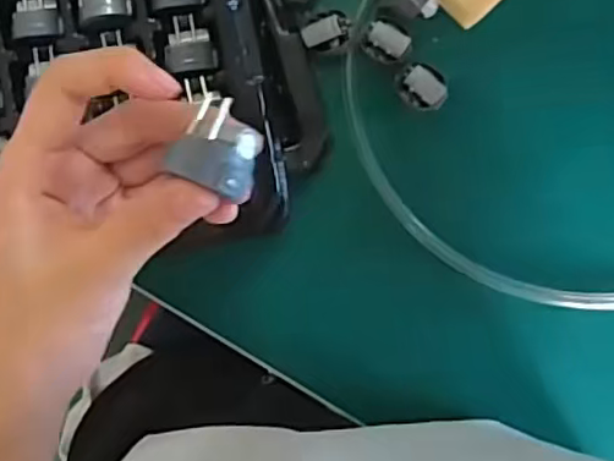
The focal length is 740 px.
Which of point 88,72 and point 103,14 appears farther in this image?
point 103,14

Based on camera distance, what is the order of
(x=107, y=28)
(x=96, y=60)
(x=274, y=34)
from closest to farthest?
(x=96, y=60) → (x=107, y=28) → (x=274, y=34)

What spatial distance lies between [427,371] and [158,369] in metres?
0.197

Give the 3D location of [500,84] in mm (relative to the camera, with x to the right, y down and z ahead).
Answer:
(107, -84, 434)

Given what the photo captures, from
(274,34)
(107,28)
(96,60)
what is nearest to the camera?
(96,60)

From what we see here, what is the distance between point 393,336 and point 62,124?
26.3 centimetres

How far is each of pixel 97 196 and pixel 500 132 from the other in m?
0.258

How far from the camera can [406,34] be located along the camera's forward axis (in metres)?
0.417

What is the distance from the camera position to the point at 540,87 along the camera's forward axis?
0.432 meters

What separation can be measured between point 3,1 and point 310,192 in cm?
20.1

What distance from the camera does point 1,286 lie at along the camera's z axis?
24.3 centimetres

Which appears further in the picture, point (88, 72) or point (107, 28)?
point (107, 28)

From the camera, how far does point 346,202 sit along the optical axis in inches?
17.16

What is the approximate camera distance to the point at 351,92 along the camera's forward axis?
426mm

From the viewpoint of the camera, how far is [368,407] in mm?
444

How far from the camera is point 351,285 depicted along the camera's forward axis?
0.441 meters

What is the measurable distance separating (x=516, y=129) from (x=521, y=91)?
0.84 inches

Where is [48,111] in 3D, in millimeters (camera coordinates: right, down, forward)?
(-83, -38, 227)

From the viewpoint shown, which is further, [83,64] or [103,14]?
[103,14]

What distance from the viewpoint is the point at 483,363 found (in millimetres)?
443

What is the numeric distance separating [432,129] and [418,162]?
2.0 centimetres

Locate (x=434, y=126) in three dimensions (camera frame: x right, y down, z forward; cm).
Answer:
(7.1, -6.1, 43.7)

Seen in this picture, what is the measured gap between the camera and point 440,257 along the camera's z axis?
0.439 m
